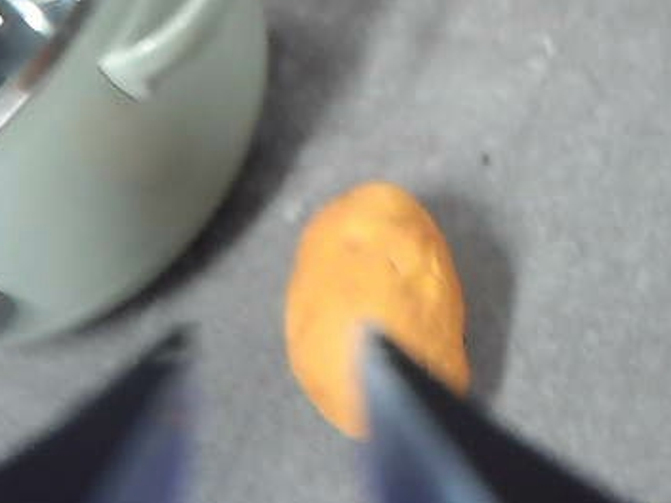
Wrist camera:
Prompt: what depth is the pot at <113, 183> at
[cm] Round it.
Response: 32

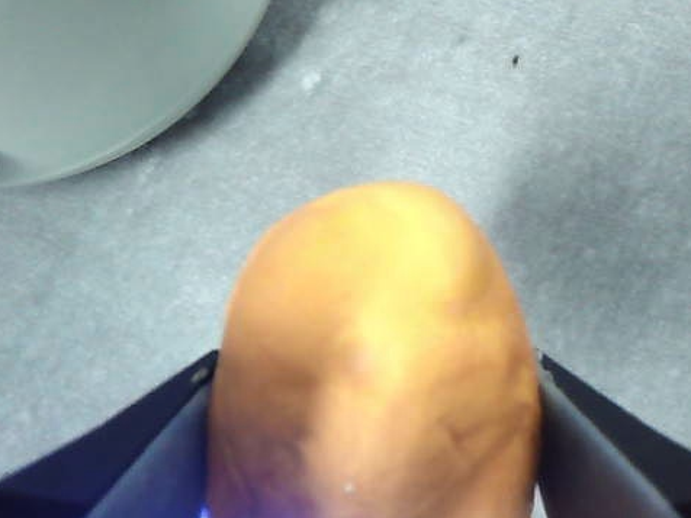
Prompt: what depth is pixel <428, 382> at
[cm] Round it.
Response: 9

